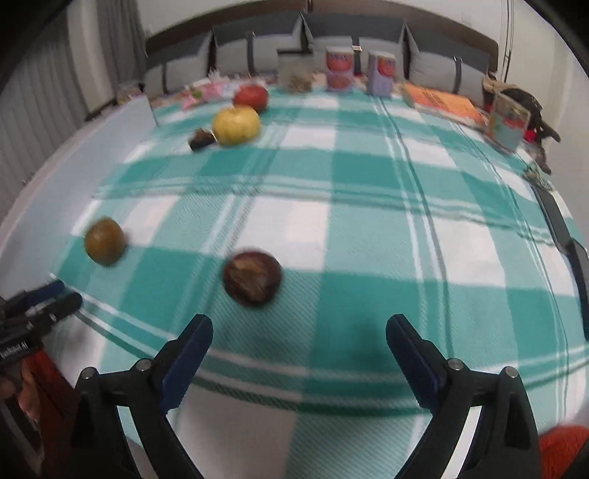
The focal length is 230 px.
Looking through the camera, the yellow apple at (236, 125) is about 26 cm away.
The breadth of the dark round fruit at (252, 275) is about 4 cm.
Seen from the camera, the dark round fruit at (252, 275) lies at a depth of 14 cm.
